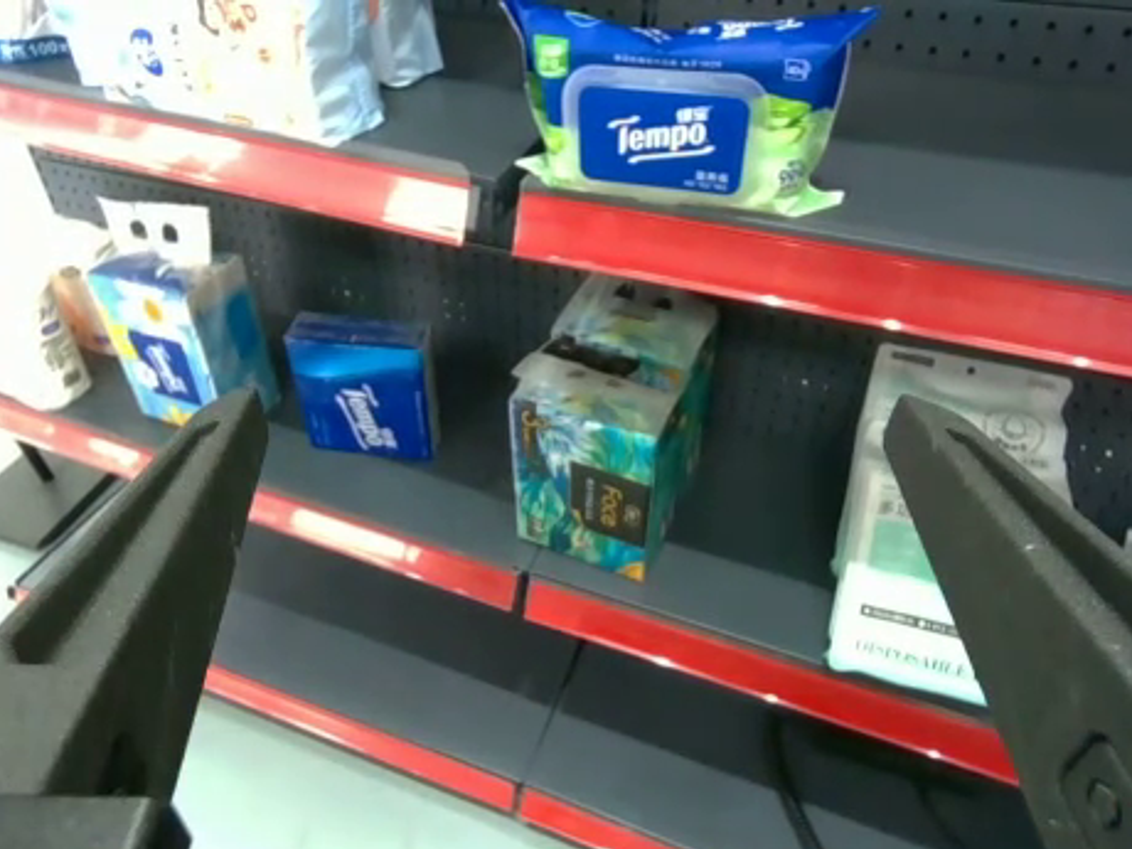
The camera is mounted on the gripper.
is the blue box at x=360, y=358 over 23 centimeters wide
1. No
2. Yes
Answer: 1. No
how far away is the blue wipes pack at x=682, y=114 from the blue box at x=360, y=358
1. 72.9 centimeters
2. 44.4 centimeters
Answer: 2. 44.4 centimeters
